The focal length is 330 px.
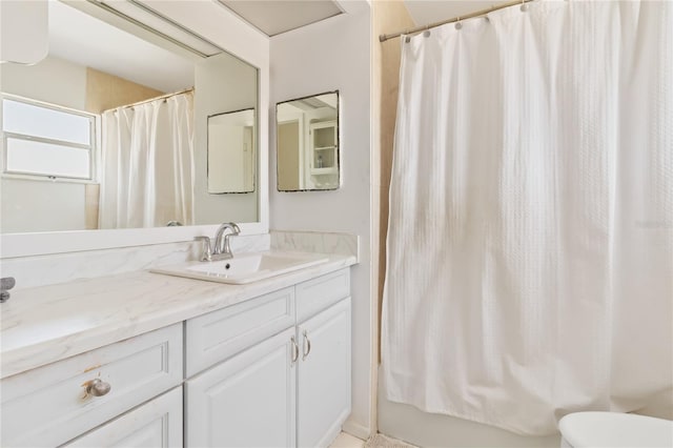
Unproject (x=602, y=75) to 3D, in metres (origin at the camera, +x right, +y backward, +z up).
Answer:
(0.99, -1.22, 0.56)

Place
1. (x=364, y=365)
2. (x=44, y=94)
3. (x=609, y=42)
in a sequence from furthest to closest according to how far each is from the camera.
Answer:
(x=364, y=365) > (x=609, y=42) > (x=44, y=94)

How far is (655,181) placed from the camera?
3.85 ft

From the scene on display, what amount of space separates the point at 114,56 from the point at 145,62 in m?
0.12

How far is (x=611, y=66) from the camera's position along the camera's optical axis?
47.6 inches

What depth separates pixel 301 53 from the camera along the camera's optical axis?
5.69 ft

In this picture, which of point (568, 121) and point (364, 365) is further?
point (364, 365)

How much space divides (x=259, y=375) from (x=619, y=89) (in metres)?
1.66

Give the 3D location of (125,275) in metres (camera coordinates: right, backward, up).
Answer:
(-0.74, -1.15, -0.18)

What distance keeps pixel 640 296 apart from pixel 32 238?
2061 mm

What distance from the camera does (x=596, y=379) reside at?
1239mm

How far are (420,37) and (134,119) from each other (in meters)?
1.29

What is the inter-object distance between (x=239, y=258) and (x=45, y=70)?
3.02 feet

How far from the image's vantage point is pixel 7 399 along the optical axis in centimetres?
53

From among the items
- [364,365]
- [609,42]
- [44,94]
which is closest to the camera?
[44,94]

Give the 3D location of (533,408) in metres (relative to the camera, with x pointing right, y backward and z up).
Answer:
(0.80, -1.32, -0.75)

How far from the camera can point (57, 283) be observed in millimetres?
1005

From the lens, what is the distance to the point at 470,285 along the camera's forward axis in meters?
1.43

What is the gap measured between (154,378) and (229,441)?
0.35 m

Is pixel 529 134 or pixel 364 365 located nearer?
pixel 529 134

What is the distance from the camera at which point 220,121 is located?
161cm

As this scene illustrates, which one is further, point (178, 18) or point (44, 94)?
point (178, 18)

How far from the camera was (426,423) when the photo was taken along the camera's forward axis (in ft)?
5.11
